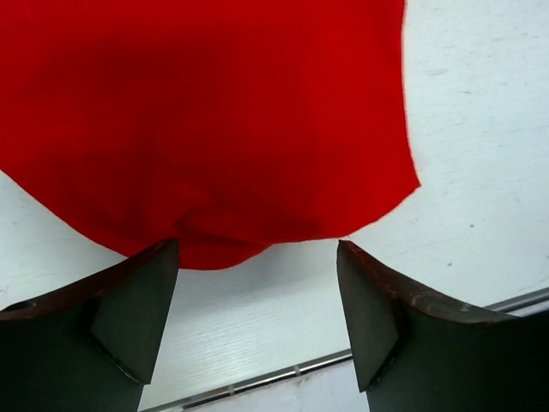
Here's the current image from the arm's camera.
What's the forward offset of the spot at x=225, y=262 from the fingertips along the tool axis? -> 1.4 cm.
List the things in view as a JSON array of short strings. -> ["red cloth", "white surface", "metal strip", "two dark gripper fingers"]
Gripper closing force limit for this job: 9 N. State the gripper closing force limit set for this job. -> 9 N
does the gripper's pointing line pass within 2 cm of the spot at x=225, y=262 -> No.
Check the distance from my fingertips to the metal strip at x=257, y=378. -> 16.0 cm.
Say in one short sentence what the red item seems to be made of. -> It seems to be made of soft fabric.
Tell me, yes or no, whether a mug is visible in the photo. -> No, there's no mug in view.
